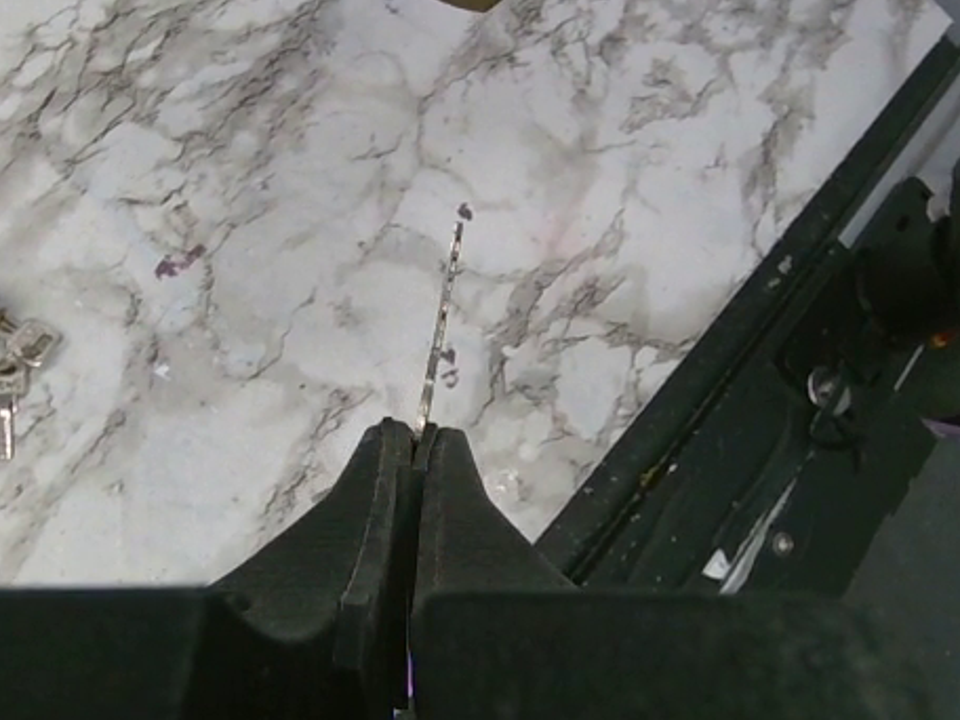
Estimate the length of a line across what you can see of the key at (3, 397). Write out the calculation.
Real size ≈ 4.1 cm
Edges: (3, 356), (3, 460)
Size in pixels = 460 - 356 = 104 px
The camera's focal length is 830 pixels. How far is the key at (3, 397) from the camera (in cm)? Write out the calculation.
Distance = focal length × real size / size in pixels = 830 × 4.1 / 104 = 32.7 cm
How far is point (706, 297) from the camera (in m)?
0.473
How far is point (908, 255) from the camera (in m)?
0.472
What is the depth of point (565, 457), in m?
0.413
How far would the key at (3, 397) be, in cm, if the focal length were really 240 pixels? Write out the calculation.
Distance = focal length × real size / size in pixels = 240 × 4.1 / 104 = 9.5 cm
